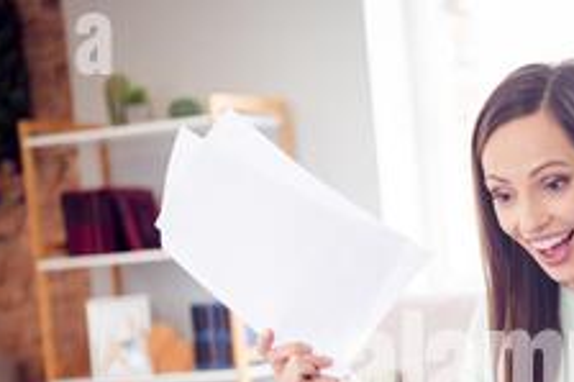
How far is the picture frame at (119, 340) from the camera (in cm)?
817.8
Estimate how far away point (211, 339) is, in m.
7.930
